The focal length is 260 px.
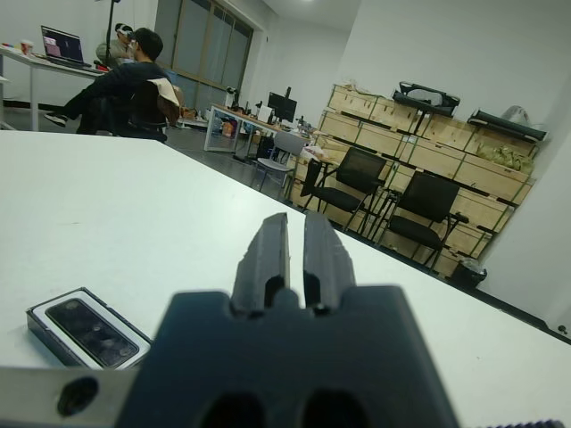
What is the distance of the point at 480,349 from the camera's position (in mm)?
414

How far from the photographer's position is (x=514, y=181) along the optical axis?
2.236m

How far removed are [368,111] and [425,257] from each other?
63.77 inches

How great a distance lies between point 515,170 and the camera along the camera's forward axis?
87.63 inches

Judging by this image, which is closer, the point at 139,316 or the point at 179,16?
the point at 139,316

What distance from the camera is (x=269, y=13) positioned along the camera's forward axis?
480.5cm

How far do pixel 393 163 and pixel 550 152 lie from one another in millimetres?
1215

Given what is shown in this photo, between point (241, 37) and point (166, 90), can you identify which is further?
point (241, 37)

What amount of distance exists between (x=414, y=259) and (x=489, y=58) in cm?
198.2

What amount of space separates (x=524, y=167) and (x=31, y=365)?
3037mm

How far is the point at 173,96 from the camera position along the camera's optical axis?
209.2 centimetres

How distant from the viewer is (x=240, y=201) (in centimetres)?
65.4

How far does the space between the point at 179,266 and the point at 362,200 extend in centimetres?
233.1

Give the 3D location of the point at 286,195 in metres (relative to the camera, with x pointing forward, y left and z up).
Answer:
(2.979, 0.088, 0.374)

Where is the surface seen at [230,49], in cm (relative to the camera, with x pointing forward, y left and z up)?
(485.1, 117.7, 330.2)

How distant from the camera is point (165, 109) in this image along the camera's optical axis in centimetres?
211.7

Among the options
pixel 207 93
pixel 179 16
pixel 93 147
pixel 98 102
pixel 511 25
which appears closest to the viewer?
pixel 93 147

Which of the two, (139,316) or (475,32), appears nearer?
(139,316)

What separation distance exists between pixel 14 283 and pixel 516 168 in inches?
119.28

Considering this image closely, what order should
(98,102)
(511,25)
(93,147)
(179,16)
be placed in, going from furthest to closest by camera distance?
(179,16)
(511,25)
(98,102)
(93,147)

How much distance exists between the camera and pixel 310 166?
7.951 ft

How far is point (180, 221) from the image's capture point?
0.475 meters

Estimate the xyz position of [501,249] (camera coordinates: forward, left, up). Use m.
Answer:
(2.230, -1.756, -0.173)
